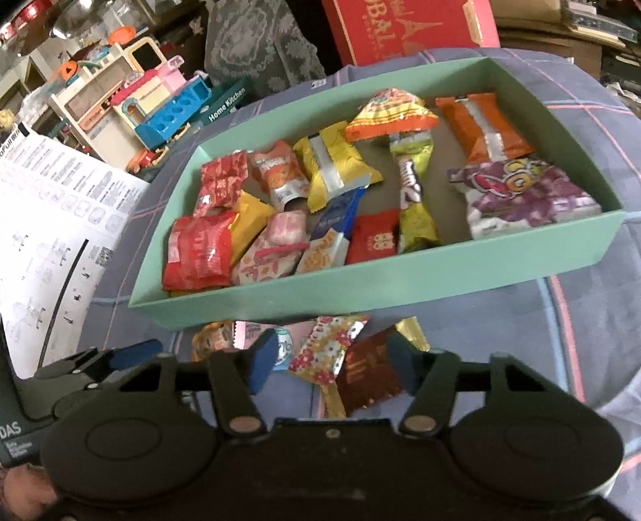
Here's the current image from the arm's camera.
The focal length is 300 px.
The dark brown packet nearer to the lens than the spot at (459, 214)? True or false?
Answer:
True
Report the point-to-point distance between the spot at (155, 108) and the spot at (501, 322).
Answer:
Around 39.5in
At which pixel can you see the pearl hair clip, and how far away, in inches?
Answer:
Pearl hair clip not found
Distance of the spot at (475, 443) from the lens?
Answer:
Around 1.8in
